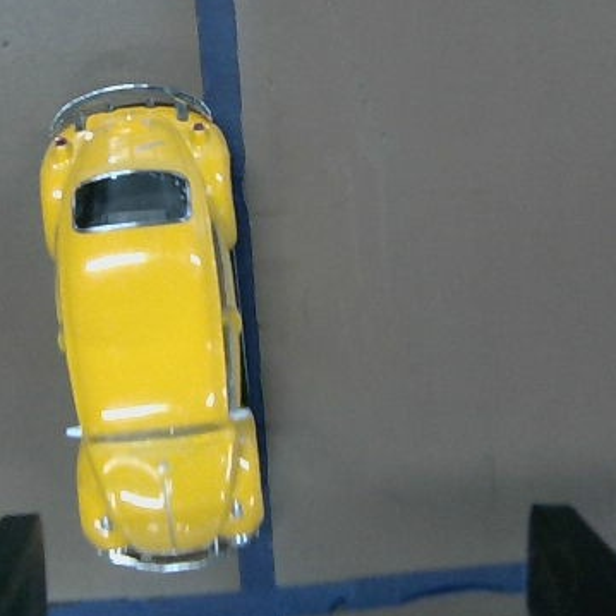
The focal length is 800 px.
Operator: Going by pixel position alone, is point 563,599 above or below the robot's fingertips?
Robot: below
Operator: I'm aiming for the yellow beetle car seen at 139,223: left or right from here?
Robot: left
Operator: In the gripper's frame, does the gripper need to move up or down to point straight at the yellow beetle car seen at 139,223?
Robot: up
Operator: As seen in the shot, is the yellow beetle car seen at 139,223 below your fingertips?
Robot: no
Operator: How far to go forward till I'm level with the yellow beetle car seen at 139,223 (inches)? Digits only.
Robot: 0.9
